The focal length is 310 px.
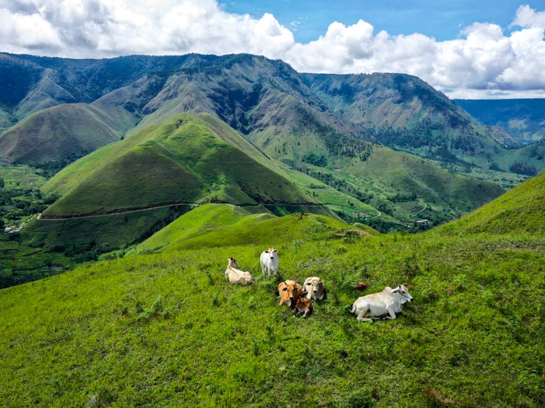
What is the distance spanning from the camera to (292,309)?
57.1ft

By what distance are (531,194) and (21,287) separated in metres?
59.3

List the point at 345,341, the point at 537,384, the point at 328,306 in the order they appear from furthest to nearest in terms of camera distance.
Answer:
the point at 328,306 → the point at 345,341 → the point at 537,384

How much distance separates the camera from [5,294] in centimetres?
2955

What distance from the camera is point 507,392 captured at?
11105mm

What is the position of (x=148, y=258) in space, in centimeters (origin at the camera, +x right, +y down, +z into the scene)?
(-1348, 597, 3378)

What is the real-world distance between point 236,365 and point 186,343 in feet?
11.4

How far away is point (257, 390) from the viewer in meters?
12.8

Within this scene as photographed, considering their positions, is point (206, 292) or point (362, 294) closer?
point (362, 294)

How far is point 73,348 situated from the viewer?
17209mm

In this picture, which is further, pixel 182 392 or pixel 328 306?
pixel 328 306

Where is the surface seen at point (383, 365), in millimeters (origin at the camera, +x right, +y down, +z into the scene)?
(4633, 6796, 13018)

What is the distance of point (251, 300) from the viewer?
18762mm

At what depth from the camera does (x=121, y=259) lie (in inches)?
1363

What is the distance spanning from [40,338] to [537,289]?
27.5m

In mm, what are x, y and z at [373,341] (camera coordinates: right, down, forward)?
(4631, 6310, 14238)

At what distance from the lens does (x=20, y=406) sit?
13838mm

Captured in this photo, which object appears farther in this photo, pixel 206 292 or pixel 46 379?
pixel 206 292

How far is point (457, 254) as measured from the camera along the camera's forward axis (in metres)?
20.5

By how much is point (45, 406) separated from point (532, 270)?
973 inches

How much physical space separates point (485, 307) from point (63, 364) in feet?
69.8

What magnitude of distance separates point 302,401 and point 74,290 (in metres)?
22.6

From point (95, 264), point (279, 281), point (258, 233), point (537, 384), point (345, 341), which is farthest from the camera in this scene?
point (258, 233)
